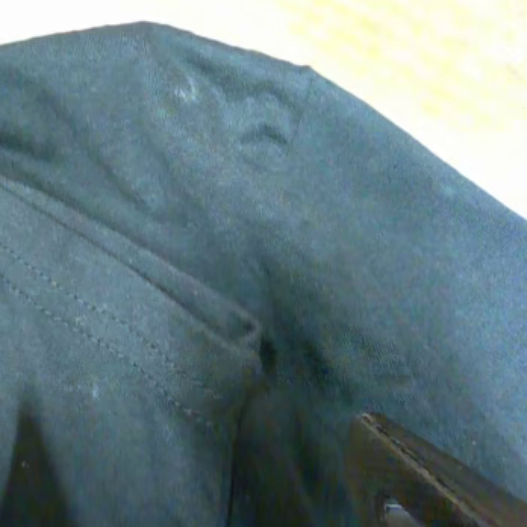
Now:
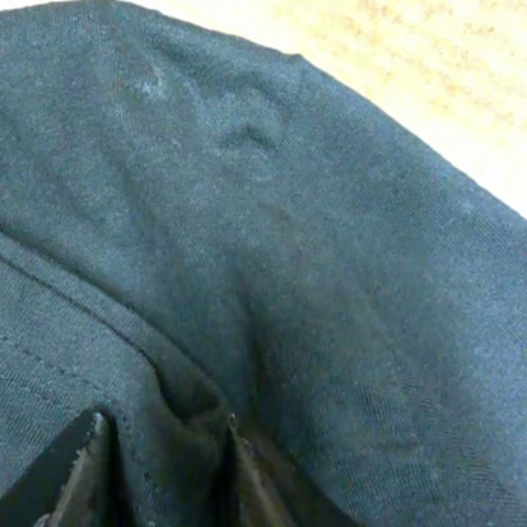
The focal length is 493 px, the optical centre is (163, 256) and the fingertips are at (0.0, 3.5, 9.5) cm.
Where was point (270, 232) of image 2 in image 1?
[280, 209]
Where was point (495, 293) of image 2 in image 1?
[475, 264]
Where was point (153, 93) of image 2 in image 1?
[188, 97]
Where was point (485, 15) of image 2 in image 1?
[461, 33]
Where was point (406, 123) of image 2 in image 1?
[397, 121]
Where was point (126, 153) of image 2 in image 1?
[166, 145]
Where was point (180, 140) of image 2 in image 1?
[210, 135]
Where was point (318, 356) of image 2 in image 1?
[321, 303]
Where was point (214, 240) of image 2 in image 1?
[237, 212]
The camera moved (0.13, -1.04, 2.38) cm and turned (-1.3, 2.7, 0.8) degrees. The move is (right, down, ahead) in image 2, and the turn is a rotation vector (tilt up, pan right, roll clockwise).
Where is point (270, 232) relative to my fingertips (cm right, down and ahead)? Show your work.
Match in image 1: (280, 209)
Lens distortion: small
Corrected for the turn = (280, 209) rotated by (1.3, -2.7, -0.8) degrees = (255, 197)
Shift in y = 197 - 232 = -35 px
Pixels from centre = 197 - 256 = -59 px
Depth = (focal length · move down - pixels from centre · move ahead) / shift = (493 · (-1.04) - (-59) · 2.38) / (-35) = (-512.72 - (-140.42)) / (-35) = -372.3 / (-35) = 10.6 cm
Right of the camera = (x - centre x) · depth / focal length = (270 - 163) · 10.6 / 493 = 2.3 cm
Down from the camera = (y - centre y) · depth / focal length = (232 - 256) · 10.6 / 493 = -0.5 cm
From the fingertips = (right, down, depth) - fingertips = (2.3, -0.5, 10.6) - (0.0, 3.5, 9.5) = (2.3, -4.0, 1.1) cm
Is that point where the fingertips would close? no
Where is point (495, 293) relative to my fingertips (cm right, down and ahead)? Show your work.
Match in image 1: (475, 264)
Lens distortion: small
Corrected for the turn = (475, 264) rotated by (1.3, -2.7, -0.8) degrees = (443, 249)
Shift in x = 443 - 495 = -52 px
Pixels from centre = 443 - 163 = 280 px
Depth = (focal length · move right - pixels from centre · move ahead) / shift = (493 · 0.13 - 280 · 2.38) / (-52) = (64.09 - 666.4) / (-52) = -602.31 / (-52) = 11.6 cm
Right of the camera = (x - centre x) · depth / focal length = (495 - 163) · 11.6 / 493 = 7.8 cm
Down from the camera = (y - centre y) · depth / focal length = (293 - 256) · 11.6 / 493 = 0.9 cm
From the fingertips = (right, down, depth) - fingertips = (7.8, 0.9, 11.6) - (0.0, 3.5, 9.5) = (7.8, -2.6, 2.1) cm
Is that point where the fingertips would close? no
